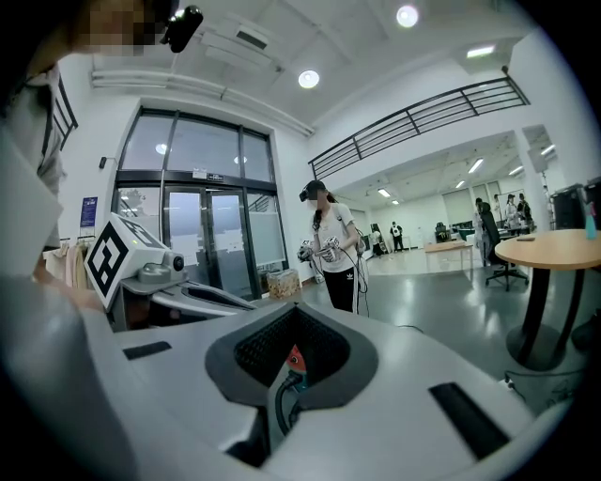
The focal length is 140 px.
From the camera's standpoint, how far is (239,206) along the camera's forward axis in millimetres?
3045

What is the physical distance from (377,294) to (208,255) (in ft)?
10.340

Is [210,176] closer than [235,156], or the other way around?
[210,176]

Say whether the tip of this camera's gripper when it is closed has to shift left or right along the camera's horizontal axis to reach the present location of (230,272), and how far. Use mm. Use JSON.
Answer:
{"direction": "left", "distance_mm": 1314}

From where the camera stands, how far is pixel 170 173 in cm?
206.5

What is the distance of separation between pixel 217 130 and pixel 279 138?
5.762ft

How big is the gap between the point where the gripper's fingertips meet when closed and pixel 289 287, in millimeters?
3089

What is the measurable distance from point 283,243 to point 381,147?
138.01 inches

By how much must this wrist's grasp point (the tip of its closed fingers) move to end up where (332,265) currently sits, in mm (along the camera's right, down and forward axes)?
(321, 200, 1060)

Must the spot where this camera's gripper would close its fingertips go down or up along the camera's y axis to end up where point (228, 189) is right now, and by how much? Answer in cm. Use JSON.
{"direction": "up", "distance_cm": 107.3}

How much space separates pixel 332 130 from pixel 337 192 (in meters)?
1.985

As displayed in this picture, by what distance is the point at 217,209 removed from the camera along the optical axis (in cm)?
269.5

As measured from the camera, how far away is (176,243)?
2104 millimetres

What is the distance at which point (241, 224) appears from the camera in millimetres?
3018

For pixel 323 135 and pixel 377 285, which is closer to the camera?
pixel 377 285

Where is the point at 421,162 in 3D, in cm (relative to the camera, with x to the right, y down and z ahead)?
(278.7, -163.2, 234.7)

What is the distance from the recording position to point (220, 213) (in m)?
2.723

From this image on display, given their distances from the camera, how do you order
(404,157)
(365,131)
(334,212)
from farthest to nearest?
(365,131)
(404,157)
(334,212)

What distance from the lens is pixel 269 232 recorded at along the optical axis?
3500 millimetres

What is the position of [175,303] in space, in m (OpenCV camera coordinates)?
(-0.102, 0.058, 0.092)

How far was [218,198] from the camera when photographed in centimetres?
273.5

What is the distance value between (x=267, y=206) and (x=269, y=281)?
1861mm

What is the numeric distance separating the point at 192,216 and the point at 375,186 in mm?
4673

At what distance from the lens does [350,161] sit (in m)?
3.478

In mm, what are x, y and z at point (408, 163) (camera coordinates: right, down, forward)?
(2484, -1583, 2476)

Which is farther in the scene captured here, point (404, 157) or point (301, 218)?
point (301, 218)

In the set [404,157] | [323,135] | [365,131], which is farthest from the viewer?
[323,135]
